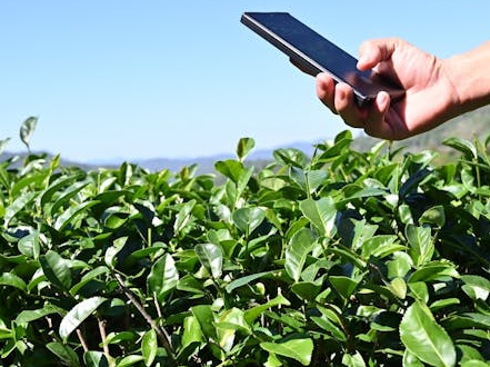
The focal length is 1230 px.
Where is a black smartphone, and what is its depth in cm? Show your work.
Pixel: (318, 55)
Edge pixels: (245, 12), (397, 98)
Apparent span = √((397 - 245)² + (98 - 12)²) = 175 px
True span ≈ 15.7 cm
Depth = focal length · true span / apparent span = 1230 · 15.7 / 175 = 110.3 cm
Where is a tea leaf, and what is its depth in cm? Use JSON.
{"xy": [427, 338], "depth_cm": 82.1}
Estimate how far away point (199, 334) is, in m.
0.908
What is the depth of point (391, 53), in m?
1.143
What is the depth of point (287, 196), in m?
1.086
